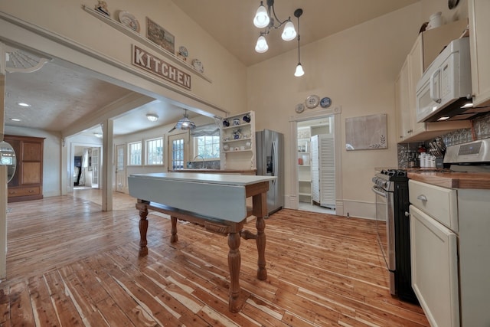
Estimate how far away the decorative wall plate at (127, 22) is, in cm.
193.9
